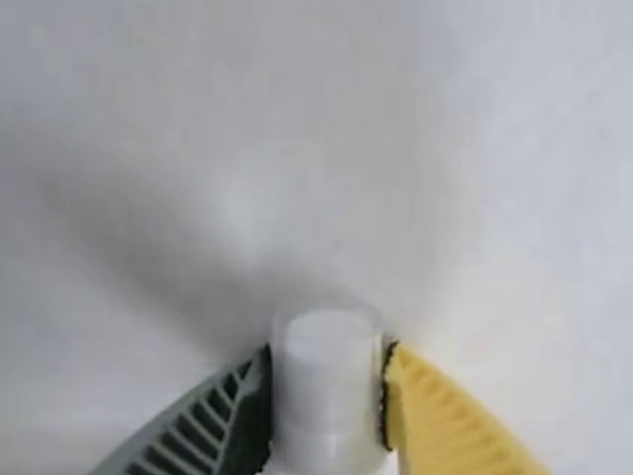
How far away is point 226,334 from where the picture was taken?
12.2 centimetres

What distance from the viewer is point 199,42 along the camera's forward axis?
102 mm

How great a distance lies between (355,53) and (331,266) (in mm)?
35

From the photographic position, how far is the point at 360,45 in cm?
10.2

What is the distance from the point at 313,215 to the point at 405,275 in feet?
0.065

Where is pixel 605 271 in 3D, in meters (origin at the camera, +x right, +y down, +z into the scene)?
(0.051, 0.006, 0.118)

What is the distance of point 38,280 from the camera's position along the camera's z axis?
117 mm

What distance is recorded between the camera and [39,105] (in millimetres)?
105

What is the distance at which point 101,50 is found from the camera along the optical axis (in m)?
0.102

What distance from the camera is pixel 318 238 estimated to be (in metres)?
0.115

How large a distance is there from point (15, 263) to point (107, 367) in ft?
0.080

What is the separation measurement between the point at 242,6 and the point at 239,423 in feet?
0.207

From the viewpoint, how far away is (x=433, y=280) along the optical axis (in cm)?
11.8

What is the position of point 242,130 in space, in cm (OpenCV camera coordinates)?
(-1.1, -1.7, 10.7)

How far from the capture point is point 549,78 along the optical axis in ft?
0.343

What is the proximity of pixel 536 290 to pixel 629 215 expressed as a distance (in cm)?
2.0

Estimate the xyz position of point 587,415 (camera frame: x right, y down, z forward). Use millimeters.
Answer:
(53, 35, 131)
